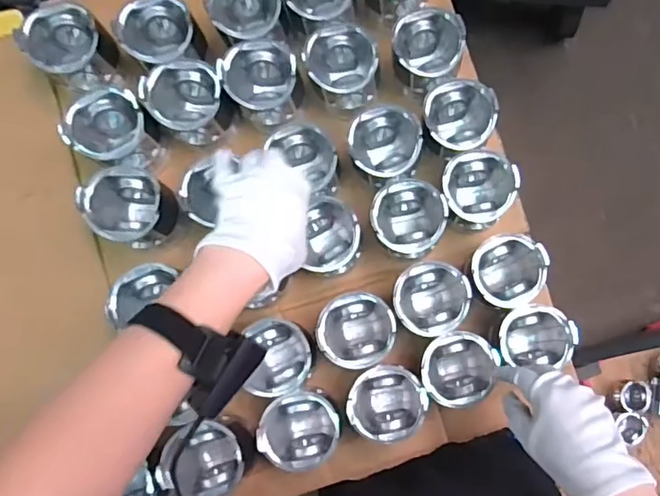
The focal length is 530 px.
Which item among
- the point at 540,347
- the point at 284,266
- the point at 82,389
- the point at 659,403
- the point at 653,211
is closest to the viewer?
the point at 82,389

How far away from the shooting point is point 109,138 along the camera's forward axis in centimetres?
68.5

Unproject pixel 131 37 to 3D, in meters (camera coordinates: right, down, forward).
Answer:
(-0.215, -0.234, 0.688)

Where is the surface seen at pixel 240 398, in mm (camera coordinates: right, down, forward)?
(-97, 175, 630)

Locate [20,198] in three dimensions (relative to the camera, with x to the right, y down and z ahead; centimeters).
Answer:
(-36.1, -5.4, 73.8)

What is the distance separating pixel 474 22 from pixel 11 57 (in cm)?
103.9

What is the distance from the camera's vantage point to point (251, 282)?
0.431 metres

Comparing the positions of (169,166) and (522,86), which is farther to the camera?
(522,86)

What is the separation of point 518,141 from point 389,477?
1.195m

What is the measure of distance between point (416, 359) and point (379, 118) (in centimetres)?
27.5

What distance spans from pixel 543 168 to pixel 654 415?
765 millimetres

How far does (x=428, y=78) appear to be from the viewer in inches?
24.73

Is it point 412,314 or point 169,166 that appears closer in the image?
point 412,314

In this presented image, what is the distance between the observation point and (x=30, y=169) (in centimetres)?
73.8

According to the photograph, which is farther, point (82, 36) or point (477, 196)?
point (82, 36)

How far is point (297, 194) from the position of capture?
1.645ft

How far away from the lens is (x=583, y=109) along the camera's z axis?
148.2cm

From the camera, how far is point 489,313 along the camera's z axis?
62.0 cm

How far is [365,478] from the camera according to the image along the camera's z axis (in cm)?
61.6

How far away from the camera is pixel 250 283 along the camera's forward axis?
43.1 centimetres

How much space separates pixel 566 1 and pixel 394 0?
2.883 ft

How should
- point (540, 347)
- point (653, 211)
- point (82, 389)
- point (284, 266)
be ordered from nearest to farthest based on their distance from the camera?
point (82, 389), point (284, 266), point (540, 347), point (653, 211)

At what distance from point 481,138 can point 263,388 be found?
36.3 centimetres
